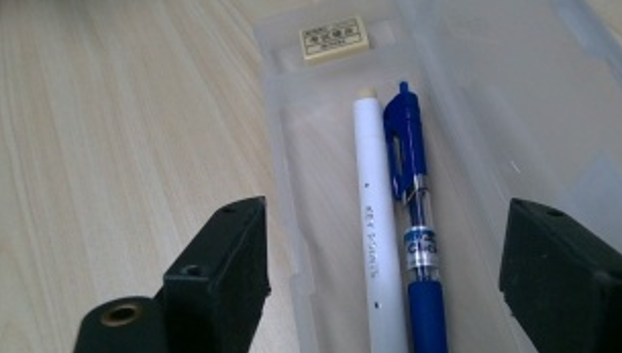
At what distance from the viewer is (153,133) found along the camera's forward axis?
0.761 ft

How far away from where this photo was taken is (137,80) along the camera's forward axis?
25.7cm

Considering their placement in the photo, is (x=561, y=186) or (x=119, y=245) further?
(x=119, y=245)

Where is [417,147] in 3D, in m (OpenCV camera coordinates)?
(0.044, -0.012, 0.179)

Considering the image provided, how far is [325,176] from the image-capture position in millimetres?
195

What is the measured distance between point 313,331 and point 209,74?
0.496 feet

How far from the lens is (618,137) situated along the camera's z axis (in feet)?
0.303

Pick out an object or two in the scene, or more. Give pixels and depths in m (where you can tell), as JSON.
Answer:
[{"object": "clear plastic pencil case", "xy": [523, 135]}, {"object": "blue pen", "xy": [417, 258], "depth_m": 0.154}]

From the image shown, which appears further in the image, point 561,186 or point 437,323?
point 437,323

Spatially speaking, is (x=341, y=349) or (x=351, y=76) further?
(x=351, y=76)

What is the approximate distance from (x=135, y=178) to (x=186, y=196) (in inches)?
1.22

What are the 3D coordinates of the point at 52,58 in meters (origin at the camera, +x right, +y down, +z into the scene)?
(-0.158, -0.072, 0.285)

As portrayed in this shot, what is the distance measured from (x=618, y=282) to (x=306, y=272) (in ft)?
0.404

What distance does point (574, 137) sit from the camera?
0.353 feet

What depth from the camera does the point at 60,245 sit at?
20.8 centimetres

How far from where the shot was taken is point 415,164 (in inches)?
6.89

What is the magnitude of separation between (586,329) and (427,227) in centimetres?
9.3

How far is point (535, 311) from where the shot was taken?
0.082 meters
